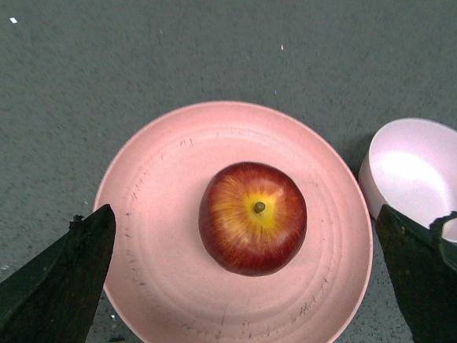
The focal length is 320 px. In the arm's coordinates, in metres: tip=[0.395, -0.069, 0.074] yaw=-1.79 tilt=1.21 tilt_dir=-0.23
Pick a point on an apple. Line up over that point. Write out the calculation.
Apple: at (253, 207)
Where the gripper would land: (215, 327)
Gap right in the picture ≈ 0.021 m
Gap up in the picture ≈ 0.055 m
Picture right, in the arm's axes = (cos(yaw), sin(yaw)) = (cos(-1.79), sin(-1.79)) = (-0.217, -0.976)
Picture up, in the arm's axes = (-sin(yaw), cos(yaw)) = (0.976, -0.217)
Move = gap right × picture right + gap up × picture up = 0.021 × (-0.217, -0.976) + 0.055 × (0.976, -0.217) = (0.049, -0.032) m
New position = tip + move = (0.395, -0.069) + (0.049, -0.032) = (0.444, -0.101) m
Distance to move = √(0.049² + (-0.032)²) = 0.059 m
Lined up to begin with (within 0.02 m)? 0.059 ≥ 0.02, so no
